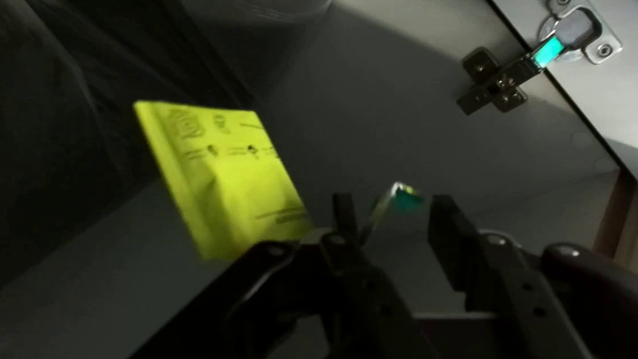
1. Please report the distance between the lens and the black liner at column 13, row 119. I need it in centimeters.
32.3 cm, roughly.
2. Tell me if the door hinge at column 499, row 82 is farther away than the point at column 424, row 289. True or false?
False
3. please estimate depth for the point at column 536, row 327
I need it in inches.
About 3.2 in from the camera.
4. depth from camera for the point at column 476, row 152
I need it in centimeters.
37.5 cm or so.
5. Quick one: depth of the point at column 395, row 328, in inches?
About 3.2 in from the camera.
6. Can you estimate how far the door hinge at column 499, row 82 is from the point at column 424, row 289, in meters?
Approximately 0.195 m.
